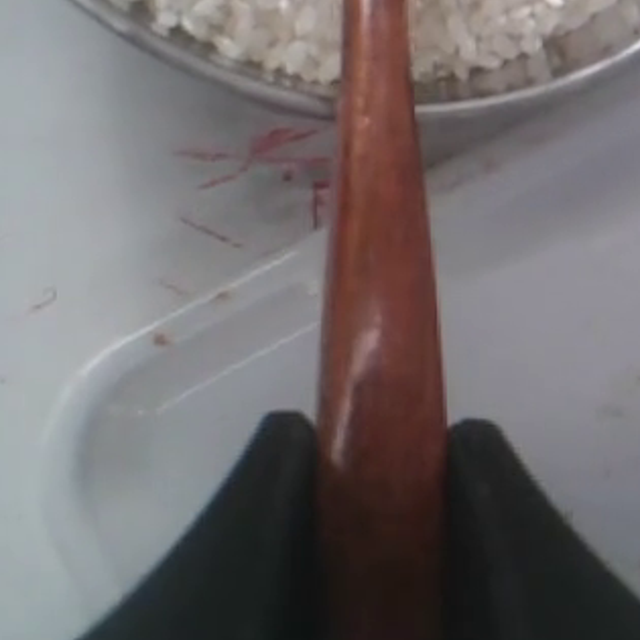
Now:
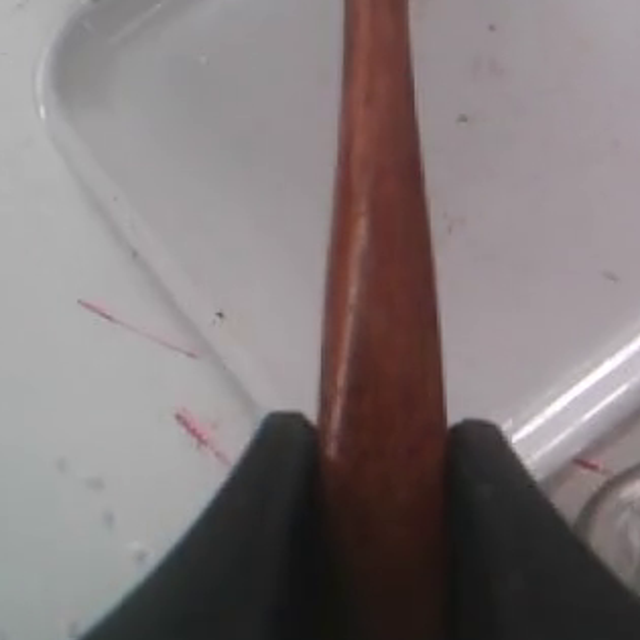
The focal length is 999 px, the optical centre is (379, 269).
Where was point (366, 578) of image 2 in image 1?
moved
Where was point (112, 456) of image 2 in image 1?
out of view
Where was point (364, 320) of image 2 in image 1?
moved
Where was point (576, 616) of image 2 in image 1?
on the gripper
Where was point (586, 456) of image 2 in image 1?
out of view
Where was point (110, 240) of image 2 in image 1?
out of view
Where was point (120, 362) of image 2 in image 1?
out of view
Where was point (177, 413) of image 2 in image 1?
out of view
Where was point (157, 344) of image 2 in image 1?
out of view
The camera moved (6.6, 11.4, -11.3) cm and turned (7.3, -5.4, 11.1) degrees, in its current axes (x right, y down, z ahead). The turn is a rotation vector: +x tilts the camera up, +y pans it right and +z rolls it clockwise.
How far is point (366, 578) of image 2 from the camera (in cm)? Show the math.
In image 1: it moved, so can't triangulate
Estimated depth ≈ 10.9 cm
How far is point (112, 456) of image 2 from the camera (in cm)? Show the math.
In image 1: out of view, so can't triangulate
Estimated depth ≈ 29.4 cm
